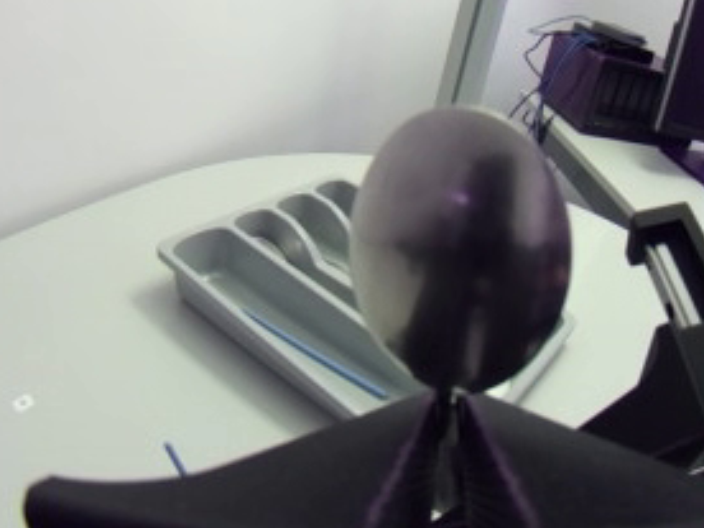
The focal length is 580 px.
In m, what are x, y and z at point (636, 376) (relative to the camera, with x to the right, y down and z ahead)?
(0.309, 0.127, 0.574)

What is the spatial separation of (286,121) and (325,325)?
53.1 centimetres

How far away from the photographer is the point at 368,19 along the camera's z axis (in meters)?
1.01

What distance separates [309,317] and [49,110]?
420mm

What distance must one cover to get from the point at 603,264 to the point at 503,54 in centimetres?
94.0

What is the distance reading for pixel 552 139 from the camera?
1309mm

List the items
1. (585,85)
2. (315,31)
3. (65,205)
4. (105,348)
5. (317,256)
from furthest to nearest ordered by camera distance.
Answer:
1. (585,85)
2. (315,31)
3. (65,205)
4. (317,256)
5. (105,348)

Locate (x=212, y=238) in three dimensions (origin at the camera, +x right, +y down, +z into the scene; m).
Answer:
(-0.150, -0.027, 0.610)

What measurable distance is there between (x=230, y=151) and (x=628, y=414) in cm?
86.4

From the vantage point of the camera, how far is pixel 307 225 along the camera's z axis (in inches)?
27.93

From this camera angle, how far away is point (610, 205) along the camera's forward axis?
1032mm

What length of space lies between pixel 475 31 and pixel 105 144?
23.18 inches

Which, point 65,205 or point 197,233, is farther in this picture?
point 65,205

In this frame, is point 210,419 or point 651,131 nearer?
point 210,419

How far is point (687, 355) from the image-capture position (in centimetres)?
11.9

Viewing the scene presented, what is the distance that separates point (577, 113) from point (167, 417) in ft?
3.76

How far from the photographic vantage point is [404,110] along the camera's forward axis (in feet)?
4.06

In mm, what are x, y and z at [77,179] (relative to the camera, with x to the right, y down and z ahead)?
(-374, -109, 715)

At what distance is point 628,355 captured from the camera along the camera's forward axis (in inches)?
23.85

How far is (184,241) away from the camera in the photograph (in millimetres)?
586

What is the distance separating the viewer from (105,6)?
0.62 m

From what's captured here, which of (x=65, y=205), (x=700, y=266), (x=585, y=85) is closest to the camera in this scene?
(x=700, y=266)

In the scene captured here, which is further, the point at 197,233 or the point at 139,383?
the point at 197,233
